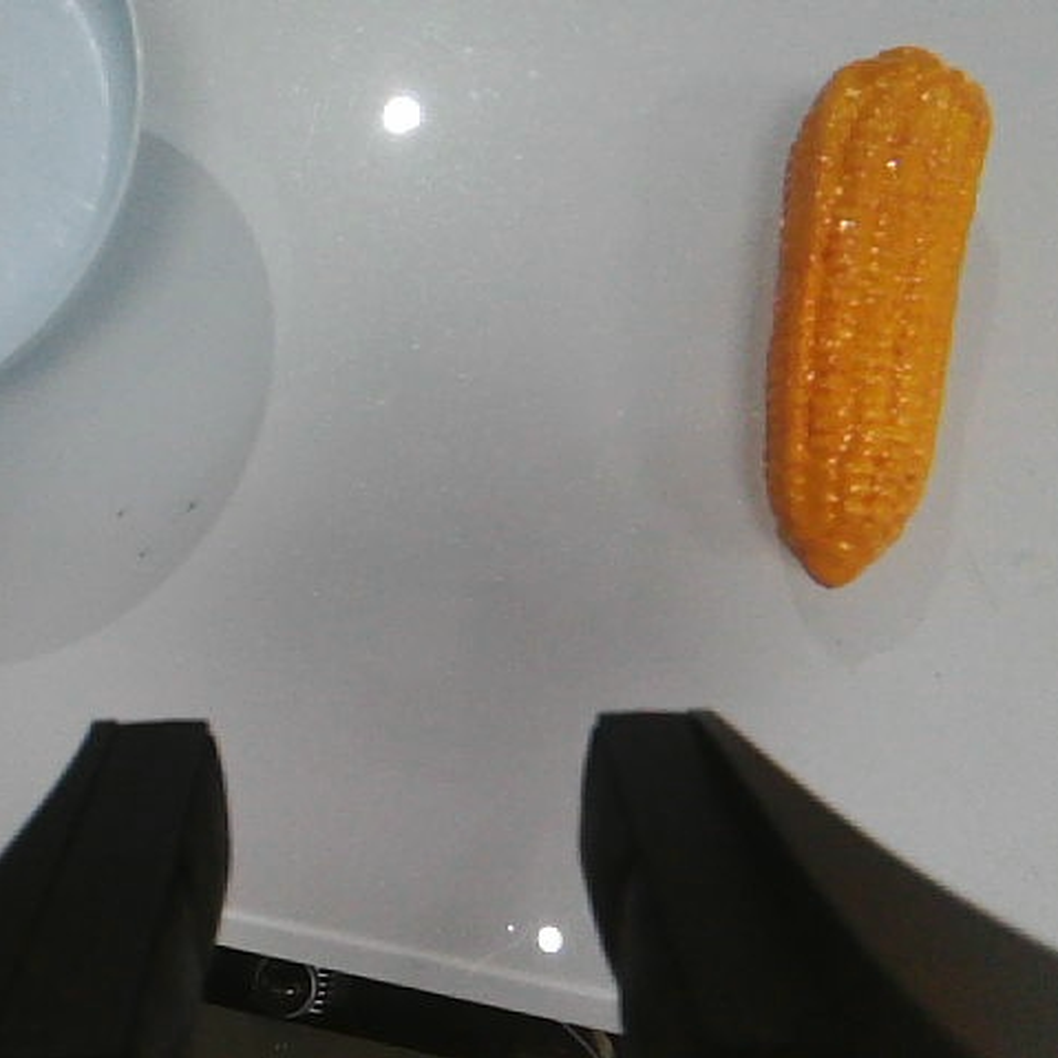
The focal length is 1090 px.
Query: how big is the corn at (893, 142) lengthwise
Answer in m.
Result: 0.133 m
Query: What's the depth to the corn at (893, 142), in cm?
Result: 26.5 cm
